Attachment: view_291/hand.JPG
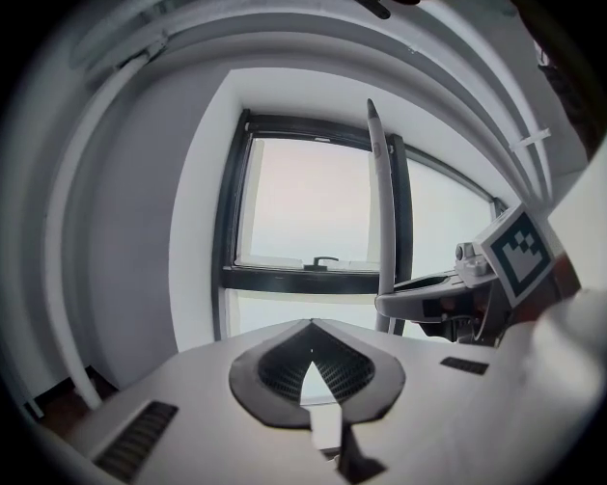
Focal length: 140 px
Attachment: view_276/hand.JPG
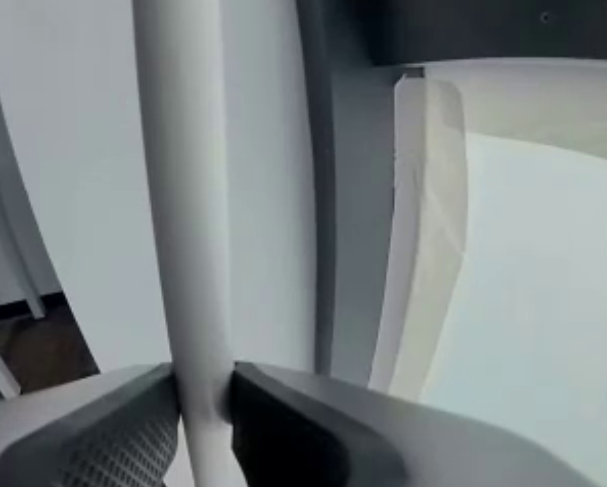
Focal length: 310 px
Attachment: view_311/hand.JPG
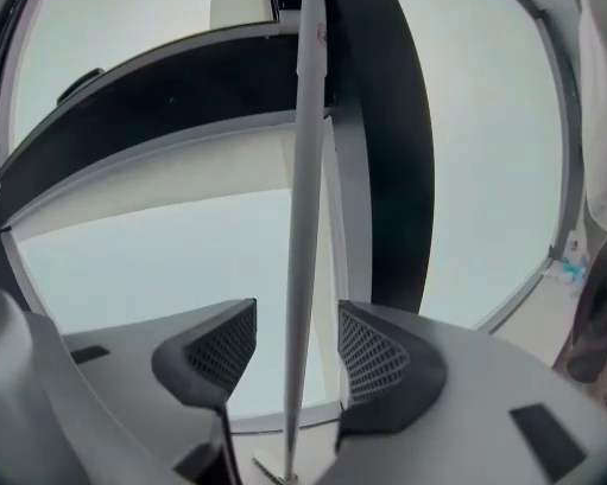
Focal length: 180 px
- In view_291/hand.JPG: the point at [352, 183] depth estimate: 76.2 centimetres
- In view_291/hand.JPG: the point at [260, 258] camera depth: 70.5 centimetres
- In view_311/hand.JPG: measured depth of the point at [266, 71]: 12.4 centimetres
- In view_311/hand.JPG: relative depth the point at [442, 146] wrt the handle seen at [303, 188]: 13.2 centimetres
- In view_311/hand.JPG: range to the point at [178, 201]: 20.6 centimetres
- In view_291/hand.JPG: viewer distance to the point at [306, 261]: 72.1 centimetres
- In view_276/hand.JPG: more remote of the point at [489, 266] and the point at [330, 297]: the point at [330, 297]
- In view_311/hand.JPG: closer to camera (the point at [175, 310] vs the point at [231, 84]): the point at [231, 84]
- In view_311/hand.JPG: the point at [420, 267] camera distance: 18.0 centimetres
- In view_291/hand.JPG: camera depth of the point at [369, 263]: 75.1 centimetres
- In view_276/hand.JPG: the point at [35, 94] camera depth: 14.8 centimetres
